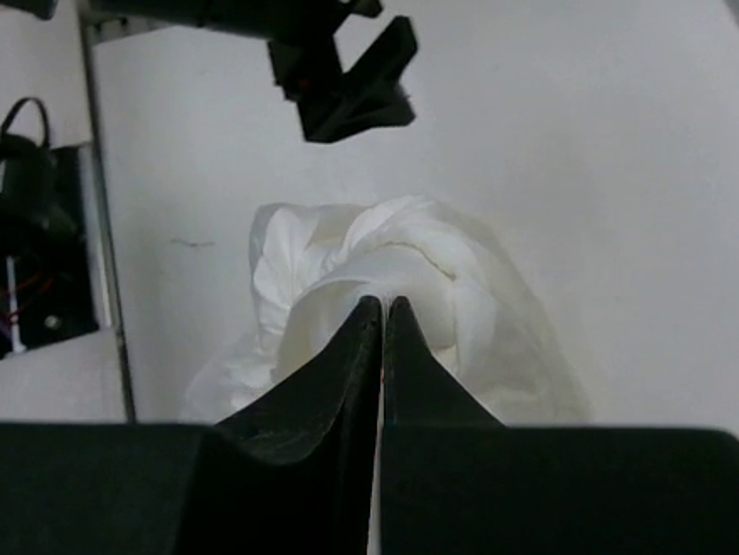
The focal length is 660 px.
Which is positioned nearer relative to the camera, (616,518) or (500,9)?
(616,518)

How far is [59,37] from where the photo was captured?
726 mm

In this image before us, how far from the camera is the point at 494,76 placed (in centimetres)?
68.9

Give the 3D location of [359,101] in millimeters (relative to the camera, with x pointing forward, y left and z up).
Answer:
(366, 5, 99)

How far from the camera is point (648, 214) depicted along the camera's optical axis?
0.630 m

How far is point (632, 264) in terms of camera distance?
0.616 meters

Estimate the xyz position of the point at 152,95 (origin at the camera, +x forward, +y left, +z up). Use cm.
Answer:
(70.4, 23.1, 19.5)

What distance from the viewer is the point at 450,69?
2.282 feet

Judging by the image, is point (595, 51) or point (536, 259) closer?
point (536, 259)

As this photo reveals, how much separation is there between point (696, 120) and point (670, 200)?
4.05 inches

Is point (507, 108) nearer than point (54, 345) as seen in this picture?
No

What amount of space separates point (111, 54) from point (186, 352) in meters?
0.352

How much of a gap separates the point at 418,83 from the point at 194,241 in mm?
283

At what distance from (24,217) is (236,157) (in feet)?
0.691

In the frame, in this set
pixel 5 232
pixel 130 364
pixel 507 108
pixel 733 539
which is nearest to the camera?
pixel 733 539

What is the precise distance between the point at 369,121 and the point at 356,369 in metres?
0.323

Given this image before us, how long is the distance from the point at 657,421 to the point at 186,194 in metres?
0.490

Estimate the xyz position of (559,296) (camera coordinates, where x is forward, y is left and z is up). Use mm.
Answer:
(610, -178, -18)

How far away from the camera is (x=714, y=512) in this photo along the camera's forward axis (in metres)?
0.031

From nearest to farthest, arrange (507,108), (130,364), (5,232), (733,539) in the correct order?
(733,539) → (5,232) → (130,364) → (507,108)

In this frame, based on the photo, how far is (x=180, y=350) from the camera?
2.019 ft

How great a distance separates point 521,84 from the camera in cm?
68.4

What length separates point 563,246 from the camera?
0.625 metres
